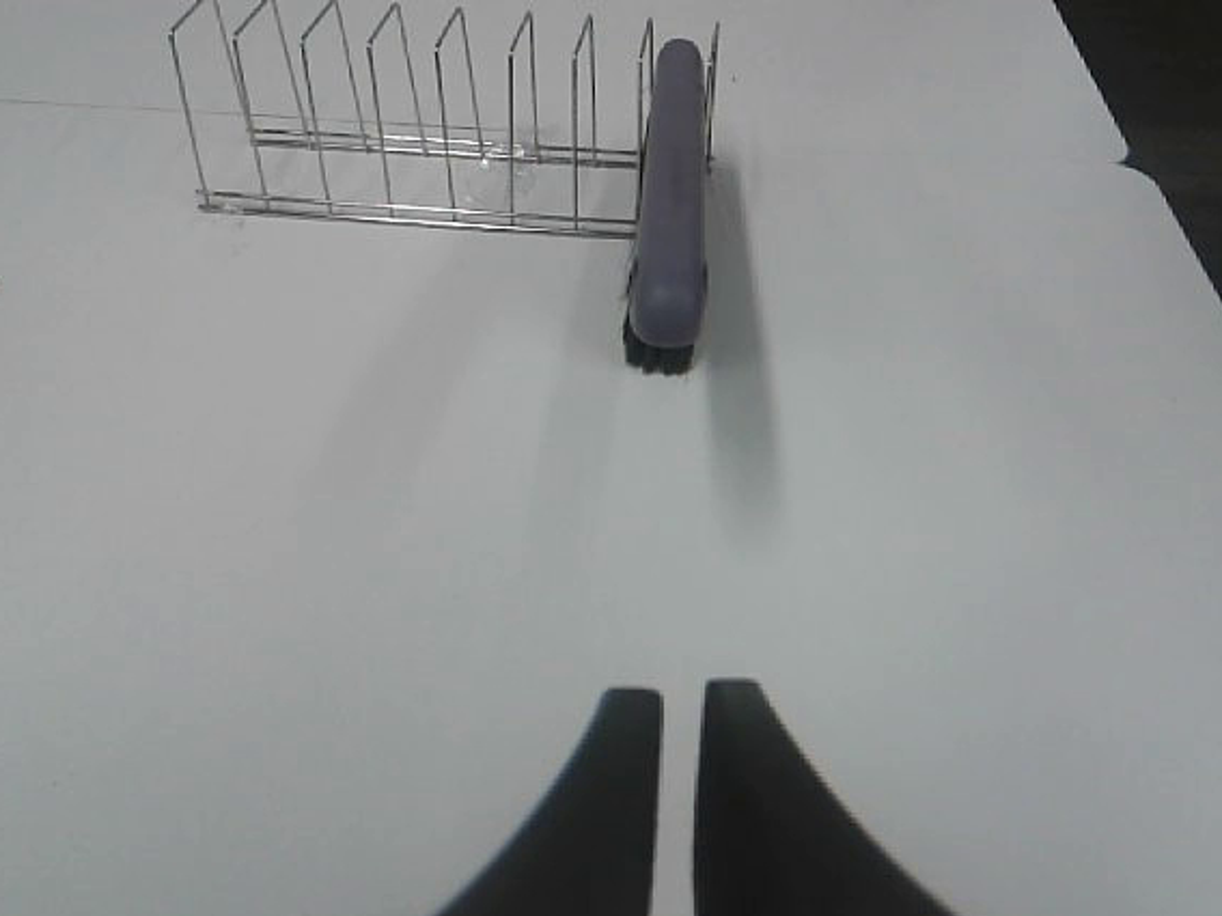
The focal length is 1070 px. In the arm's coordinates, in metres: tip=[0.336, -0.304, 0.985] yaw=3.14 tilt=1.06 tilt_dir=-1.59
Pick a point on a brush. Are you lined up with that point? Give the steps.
Brush: at (673, 195)
Spot straight below the gripper: below the image
Offset right in the image ≈ 0.010 m
Offset up in the image ≈ 0.341 m
Image right, in the arm's axes = (cos(yaw), sin(yaw)) = (cos(3.14), sin(3.14)) = (-1.000, 0.002)
Image up, in the arm's axes = (-sin(yaw), cos(yaw)) = (-0.002, -1.000)
Move = offset right · image right + offset up · image up = 0.010 · (-1.000, 0.002) + 0.341 · (-0.002, -1.000) = (-0.011, -0.341) m
Target = tip + move = (0.336, -0.304) + (-0.011, -0.341) = (0.325, -0.645) m
Length of the move = √((-0.011)² + (-0.341)²) = 0.341 m
Lined up (within 0.02 m)? 0.341 ≥ 0.02, so no
